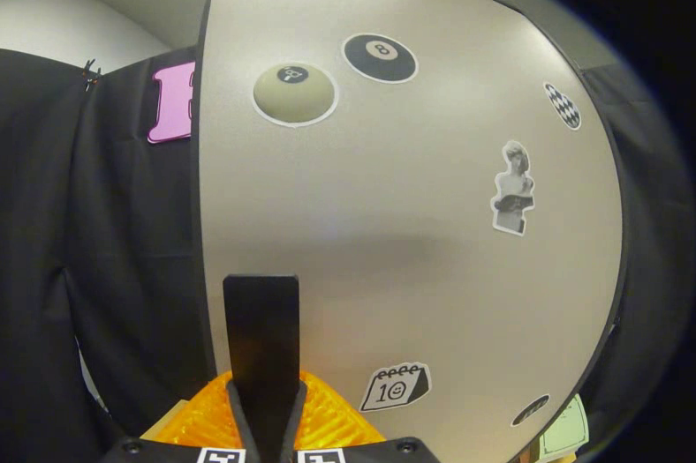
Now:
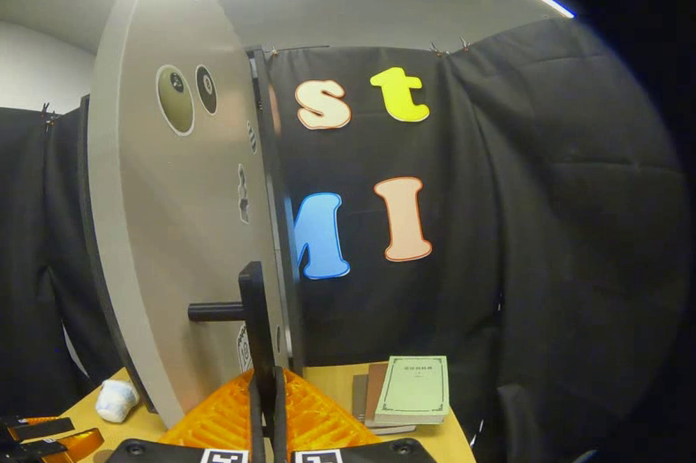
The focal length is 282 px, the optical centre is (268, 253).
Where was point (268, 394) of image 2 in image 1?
on the gripper
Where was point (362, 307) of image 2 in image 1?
hidden
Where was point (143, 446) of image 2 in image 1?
on the gripper
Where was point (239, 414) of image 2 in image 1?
on the gripper
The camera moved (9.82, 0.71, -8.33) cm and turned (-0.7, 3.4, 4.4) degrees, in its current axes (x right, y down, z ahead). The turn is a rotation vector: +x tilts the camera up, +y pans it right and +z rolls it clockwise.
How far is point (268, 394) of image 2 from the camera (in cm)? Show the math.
In image 1: it moves with the camera, so can't triangulate
Depth by eye ≈ 10.9 cm
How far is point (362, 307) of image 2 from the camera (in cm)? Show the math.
In image 1: hidden, so can't triangulate
Depth by eye ≈ 58.6 cm
